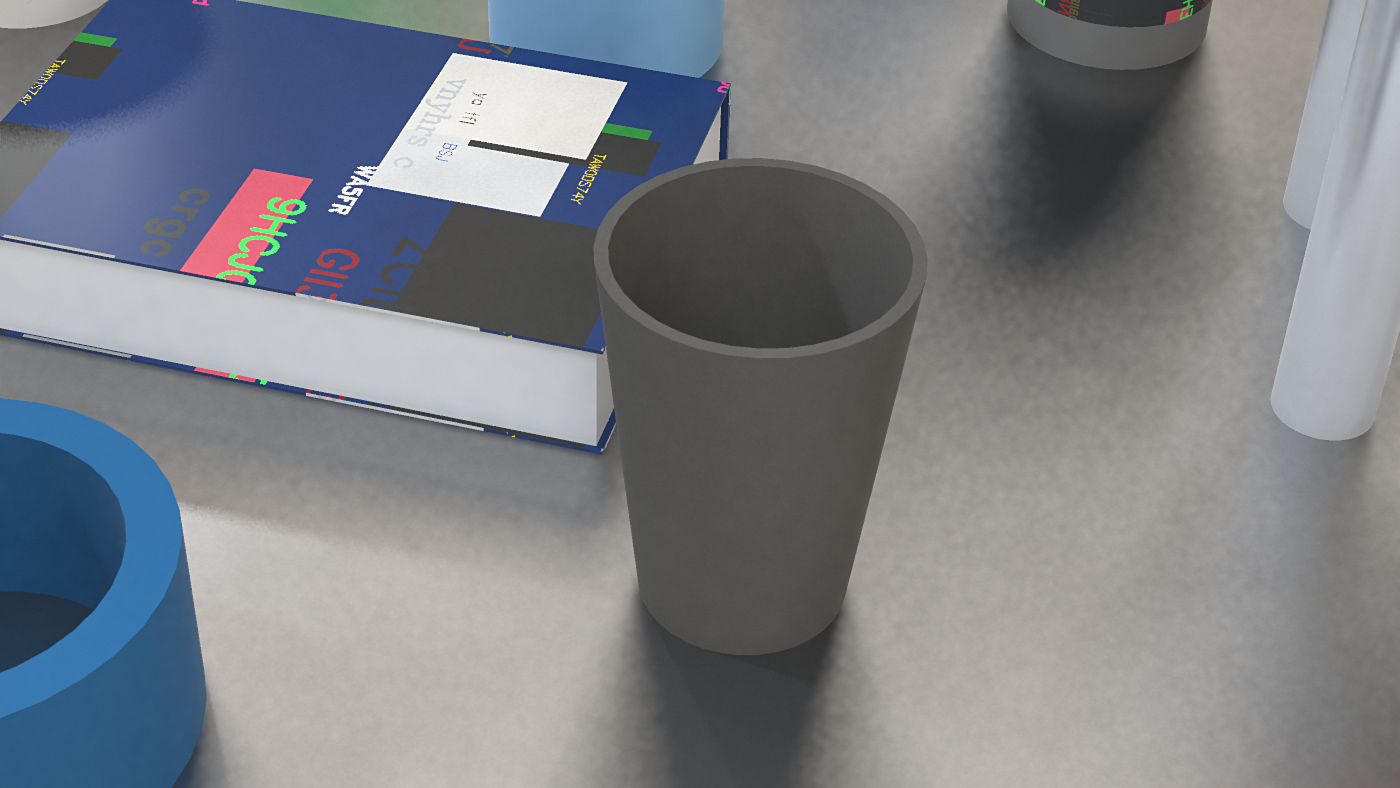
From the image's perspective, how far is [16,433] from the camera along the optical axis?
1.658ft

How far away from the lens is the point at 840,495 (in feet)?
1.64

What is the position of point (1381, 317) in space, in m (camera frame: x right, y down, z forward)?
(0.163, -0.018, 0.566)

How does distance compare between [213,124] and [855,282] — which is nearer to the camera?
[855,282]

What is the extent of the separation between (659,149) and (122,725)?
0.23 m

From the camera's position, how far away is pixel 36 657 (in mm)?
456

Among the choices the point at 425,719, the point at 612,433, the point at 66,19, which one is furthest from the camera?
the point at 66,19

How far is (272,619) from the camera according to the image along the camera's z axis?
0.53m

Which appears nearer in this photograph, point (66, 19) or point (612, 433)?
point (612, 433)

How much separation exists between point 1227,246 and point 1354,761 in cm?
18.6

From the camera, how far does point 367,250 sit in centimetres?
58.5

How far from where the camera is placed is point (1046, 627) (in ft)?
1.76

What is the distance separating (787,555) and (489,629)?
0.242ft

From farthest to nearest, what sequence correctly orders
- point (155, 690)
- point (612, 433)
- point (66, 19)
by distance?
point (66, 19) → point (612, 433) → point (155, 690)

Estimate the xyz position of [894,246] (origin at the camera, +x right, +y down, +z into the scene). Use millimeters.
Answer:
(41, -31, 498)

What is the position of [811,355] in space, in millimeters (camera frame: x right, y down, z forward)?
(22, -7, 461)

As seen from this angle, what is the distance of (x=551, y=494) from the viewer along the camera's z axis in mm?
566

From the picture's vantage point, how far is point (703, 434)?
1.569ft

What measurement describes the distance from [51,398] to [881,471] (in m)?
0.21

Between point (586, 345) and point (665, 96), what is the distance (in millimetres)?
110

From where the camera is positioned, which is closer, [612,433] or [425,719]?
[425,719]

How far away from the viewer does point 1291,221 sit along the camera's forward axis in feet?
2.17

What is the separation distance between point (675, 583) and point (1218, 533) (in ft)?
0.45
